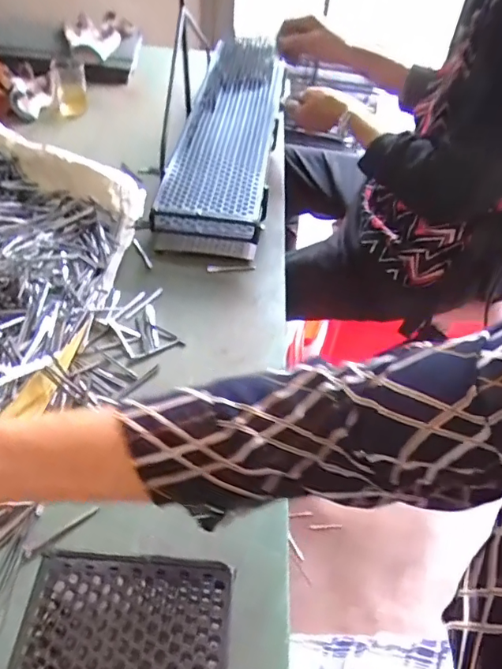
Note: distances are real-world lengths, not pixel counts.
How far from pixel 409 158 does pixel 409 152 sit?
2.1 centimetres

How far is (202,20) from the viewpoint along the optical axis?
208.2cm

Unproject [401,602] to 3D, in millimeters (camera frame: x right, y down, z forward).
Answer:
(313, 558, 1062)

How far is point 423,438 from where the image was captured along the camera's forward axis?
266mm

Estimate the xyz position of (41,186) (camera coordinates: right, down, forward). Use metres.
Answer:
(-0.343, -0.242, 0.835)

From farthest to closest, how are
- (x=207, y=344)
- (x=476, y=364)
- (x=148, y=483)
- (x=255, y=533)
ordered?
(x=207, y=344) → (x=255, y=533) → (x=148, y=483) → (x=476, y=364)

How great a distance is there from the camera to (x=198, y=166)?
0.781 metres

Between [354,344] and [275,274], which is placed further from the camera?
[354,344]

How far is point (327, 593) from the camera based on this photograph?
1020 millimetres

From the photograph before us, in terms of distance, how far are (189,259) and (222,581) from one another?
465mm

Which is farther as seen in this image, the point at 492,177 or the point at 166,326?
the point at 492,177

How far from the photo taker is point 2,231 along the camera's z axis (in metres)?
0.742

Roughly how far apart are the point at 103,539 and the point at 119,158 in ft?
2.389

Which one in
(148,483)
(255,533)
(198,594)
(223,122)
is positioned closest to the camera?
(148,483)

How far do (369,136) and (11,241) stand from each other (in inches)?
22.62

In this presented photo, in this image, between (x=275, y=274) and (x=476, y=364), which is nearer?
(x=476, y=364)

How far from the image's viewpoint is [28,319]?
1.823 feet

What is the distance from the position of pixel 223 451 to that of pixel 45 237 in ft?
1.764

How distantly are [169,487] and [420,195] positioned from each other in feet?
2.786

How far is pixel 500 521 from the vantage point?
0.257 metres

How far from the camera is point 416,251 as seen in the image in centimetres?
75.1

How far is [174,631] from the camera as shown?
0.354m

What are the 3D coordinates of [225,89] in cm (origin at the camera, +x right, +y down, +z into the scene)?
(-4.9, -46.9, 97.6)
